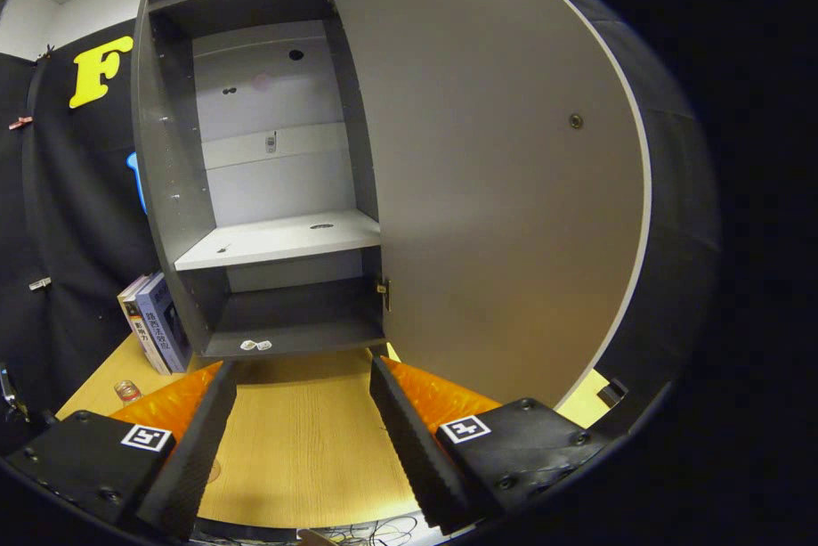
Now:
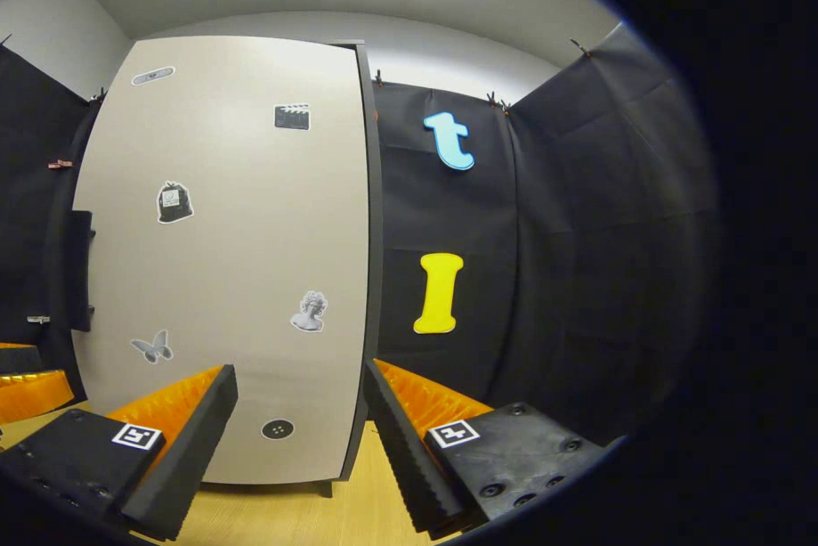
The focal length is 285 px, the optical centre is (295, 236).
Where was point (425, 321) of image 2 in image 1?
hidden
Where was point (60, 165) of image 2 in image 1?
[21, 123]
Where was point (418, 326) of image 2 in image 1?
hidden
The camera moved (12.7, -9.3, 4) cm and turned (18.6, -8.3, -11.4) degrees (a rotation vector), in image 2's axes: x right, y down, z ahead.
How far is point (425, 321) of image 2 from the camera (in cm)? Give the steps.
Match in image 1: hidden, so can't triangulate
Depth ≈ 76.6 cm
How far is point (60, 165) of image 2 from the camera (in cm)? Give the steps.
Match in image 1: (21, 123)
Lens distortion: too large to triangulate
Depth ≈ 78.6 cm
